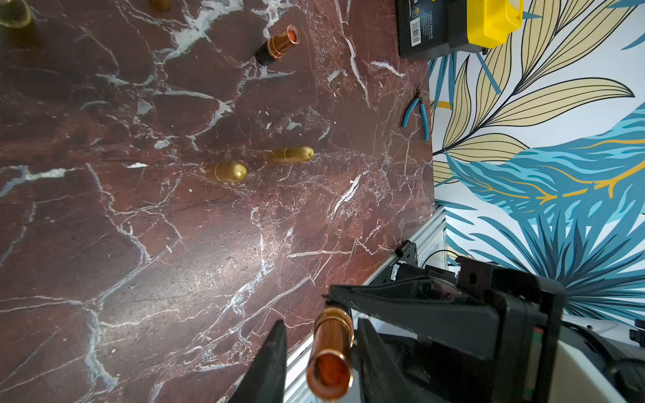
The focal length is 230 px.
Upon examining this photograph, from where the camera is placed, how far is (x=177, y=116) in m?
0.223

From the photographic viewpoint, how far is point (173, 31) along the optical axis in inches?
8.44

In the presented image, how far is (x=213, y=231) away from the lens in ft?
0.837

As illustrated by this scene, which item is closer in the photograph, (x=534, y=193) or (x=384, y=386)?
(x=384, y=386)

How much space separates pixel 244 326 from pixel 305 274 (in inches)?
4.16

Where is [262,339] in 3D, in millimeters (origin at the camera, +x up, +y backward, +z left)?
(-178, -309, 82)

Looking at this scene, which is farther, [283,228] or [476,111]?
[476,111]

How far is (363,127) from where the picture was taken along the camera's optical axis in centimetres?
42.0

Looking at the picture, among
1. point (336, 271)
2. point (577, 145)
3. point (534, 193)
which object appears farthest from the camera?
point (534, 193)

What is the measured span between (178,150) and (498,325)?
27.5 centimetres

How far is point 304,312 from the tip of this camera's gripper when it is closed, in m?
0.288

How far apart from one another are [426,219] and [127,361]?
65.3 centimetres

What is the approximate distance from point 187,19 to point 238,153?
12.8cm

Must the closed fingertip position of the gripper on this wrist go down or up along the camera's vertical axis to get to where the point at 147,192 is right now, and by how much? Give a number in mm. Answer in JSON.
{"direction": "up", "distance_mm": 58}

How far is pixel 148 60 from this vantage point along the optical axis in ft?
0.669

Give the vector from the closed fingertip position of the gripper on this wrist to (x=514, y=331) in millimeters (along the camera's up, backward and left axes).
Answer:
(-5, -6, -87)

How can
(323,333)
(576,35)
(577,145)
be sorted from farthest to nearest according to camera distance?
(577,145)
(576,35)
(323,333)

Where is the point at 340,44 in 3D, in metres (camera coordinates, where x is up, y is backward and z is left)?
(0.235, -0.363, -0.030)

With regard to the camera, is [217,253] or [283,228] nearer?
[217,253]

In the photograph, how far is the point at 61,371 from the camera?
0.603 ft

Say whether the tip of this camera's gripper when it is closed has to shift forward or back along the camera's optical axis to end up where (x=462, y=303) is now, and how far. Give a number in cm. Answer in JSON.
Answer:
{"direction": "forward", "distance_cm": 1.8}

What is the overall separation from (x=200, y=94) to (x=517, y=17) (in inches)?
21.65

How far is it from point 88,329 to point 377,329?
1.095ft

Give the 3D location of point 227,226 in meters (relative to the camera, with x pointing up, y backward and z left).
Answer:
(-0.028, -0.265, 0.111)

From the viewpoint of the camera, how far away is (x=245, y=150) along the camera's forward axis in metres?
0.272

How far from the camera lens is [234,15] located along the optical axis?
0.824 ft

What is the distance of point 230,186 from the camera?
26.4cm
